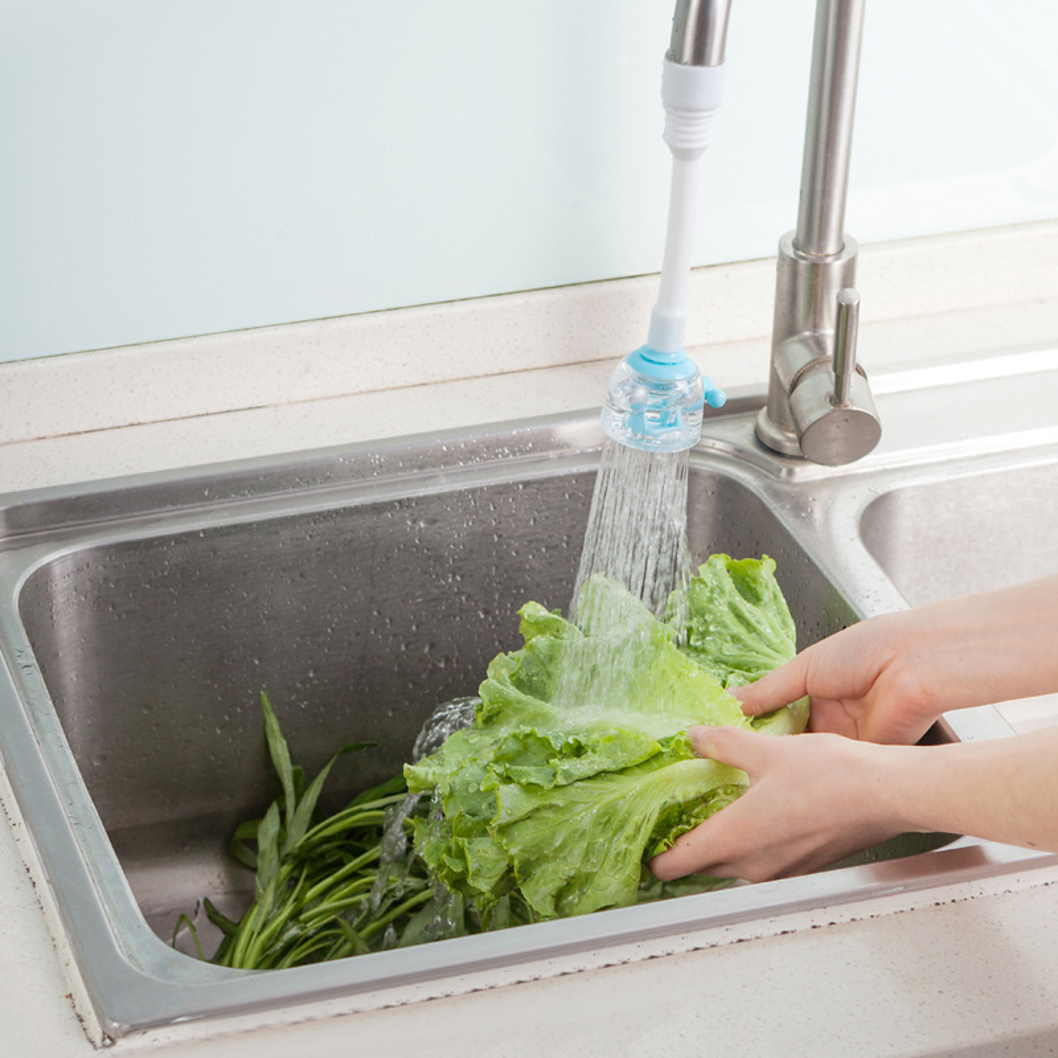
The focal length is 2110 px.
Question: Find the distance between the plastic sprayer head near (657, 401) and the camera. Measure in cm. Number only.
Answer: 115.7

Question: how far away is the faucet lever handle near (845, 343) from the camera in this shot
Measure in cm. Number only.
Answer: 131.3

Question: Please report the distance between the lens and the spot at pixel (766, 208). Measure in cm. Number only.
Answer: 154.9

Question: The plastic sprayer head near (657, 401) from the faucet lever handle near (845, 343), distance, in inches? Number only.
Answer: 8.1

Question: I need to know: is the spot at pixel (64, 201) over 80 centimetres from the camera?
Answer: yes

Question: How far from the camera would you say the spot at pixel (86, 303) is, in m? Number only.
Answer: 1.421

